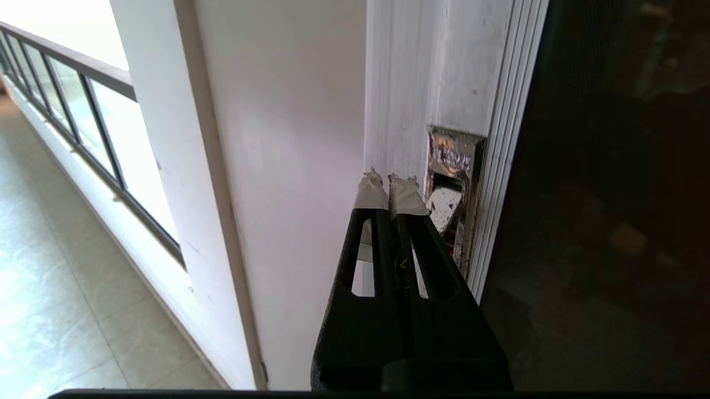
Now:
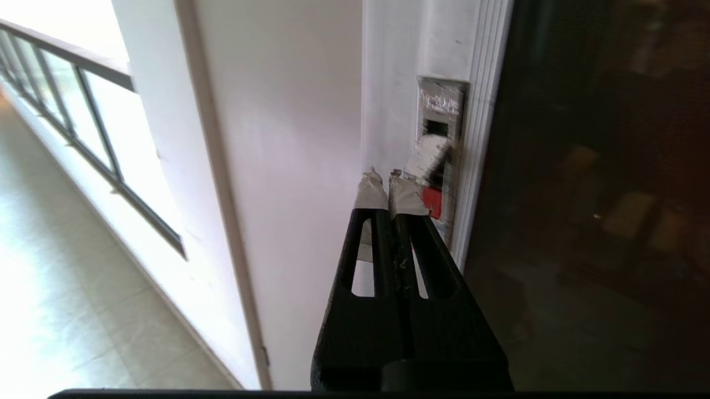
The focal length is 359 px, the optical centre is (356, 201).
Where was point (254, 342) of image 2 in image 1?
[253, 357]
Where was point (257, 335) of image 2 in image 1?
[256, 350]
